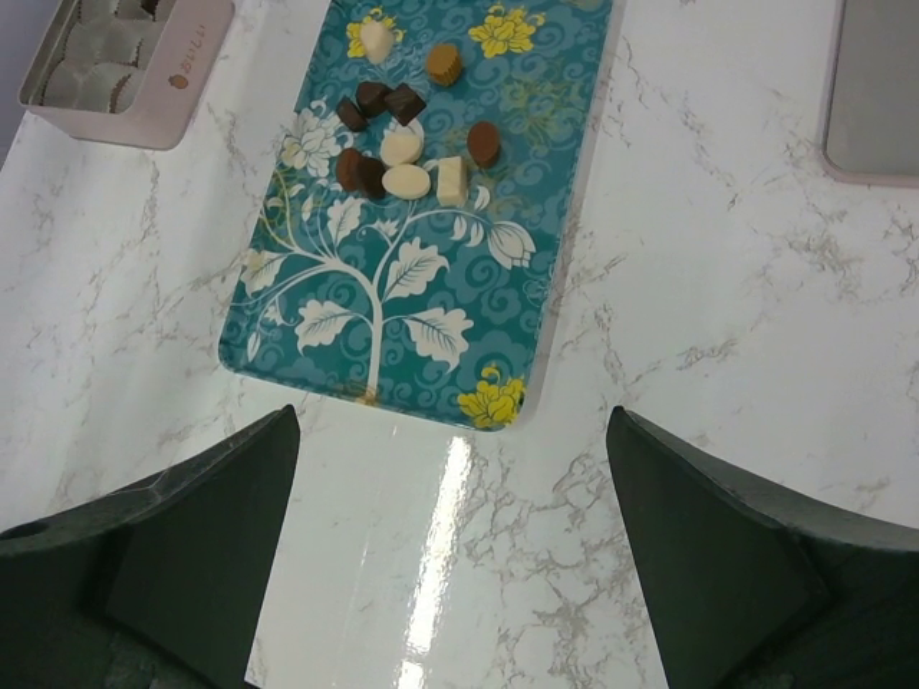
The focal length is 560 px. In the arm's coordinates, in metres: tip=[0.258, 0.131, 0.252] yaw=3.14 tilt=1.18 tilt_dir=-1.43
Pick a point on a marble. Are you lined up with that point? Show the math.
Marble: pixel (735, 302)
Going straight down, the gripper lands at: (574, 475)
Offset right in the picture ≈ 0.111 m
Offset up in the picture ≈ 0.105 m
Picture right, in the arm's axes = (cos(yaw), sin(yaw)) = (cos(3.14), sin(3.14)) = (-1.000, 0.002)
Picture up, in the arm's axes = (-sin(yaw), cos(yaw)) = (-0.002, -1.000)
Move = offset right × picture right + offset up × picture up = 0.111 × (-1.000, 0.002) + 0.105 × (-0.002, -1.000) = (-0.111, -0.105) m
New position = tip + move = (0.258, 0.131) + (-0.111, -0.105) = (0.147, 0.026) m
Length of the move = √((-0.111)² + (-0.105)²) = 0.153 m
Lined up (within 0.02 m)? 0.153 ≥ 0.02, so no
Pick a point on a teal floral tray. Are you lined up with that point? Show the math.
Teal floral tray: pixel (394, 305)
Going straight down, the gripper lands at: (574, 475)
Offset right in the picture ≈ -0.128 m
Offset up in the picture ≈ 0.133 m
Picture right, in the arm's axes = (cos(yaw), sin(yaw)) = (cos(3.14), sin(3.14)) = (-1.000, 0.002)
Picture up, in the arm's axes = (-sin(yaw), cos(yaw)) = (-0.002, -1.000)
Move = offset right × picture right + offset up × picture up = -0.128 × (-1.000, 0.002) + 0.133 × (-0.002, -1.000) = (0.128, -0.133) m
New position = tip + move = (0.258, 0.131) + (0.128, -0.133) = (0.386, -0.002) m
Length of the move = √(0.128² + (-0.133)²) = 0.185 m
Lined up (within 0.02 m)? 0.185 ≥ 0.02, so no
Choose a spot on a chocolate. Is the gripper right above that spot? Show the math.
Chocolate: pixel (404, 101)
Going straight down, the gripper lands at: (574, 475)
Offset right in the picture ≈ -0.114 m
Offset up in the picture ≈ 0.303 m
Picture right, in the arm's axes = (cos(yaw), sin(yaw)) = (cos(3.14), sin(3.14)) = (-1.000, 0.002)
Picture up, in the arm's axes = (-sin(yaw), cos(yaw)) = (-0.002, -1.000)
Move = offset right × picture right + offset up × picture up = -0.114 × (-1.000, 0.002) + 0.303 × (-0.002, -1.000) = (0.113, -0.303) m
New position = tip + move = (0.258, 0.131) + (0.113, -0.303) = (0.371, -0.172) m
Length of the move = √(0.113² + (-0.303)²) = 0.323 m
Lined up (within 0.02 m)? 0.323 ≥ 0.02, so no
